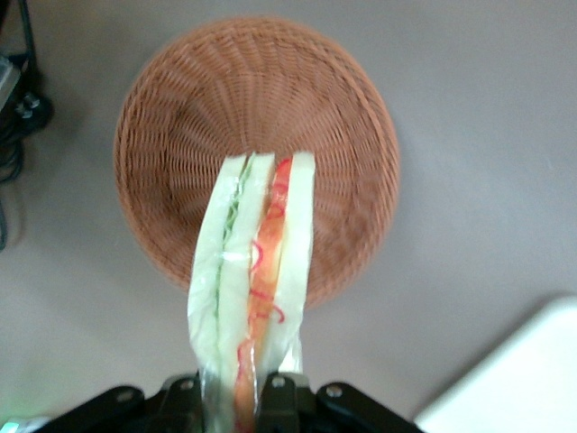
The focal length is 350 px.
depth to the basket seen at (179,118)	38.7 centimetres
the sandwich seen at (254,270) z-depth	12.8 centimetres
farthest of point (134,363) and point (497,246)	point (134,363)
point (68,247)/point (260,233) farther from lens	point (68,247)
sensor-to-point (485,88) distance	34.2 centimetres
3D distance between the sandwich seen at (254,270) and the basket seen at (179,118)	31.1 centimetres
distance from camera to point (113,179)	43.1 centimetres
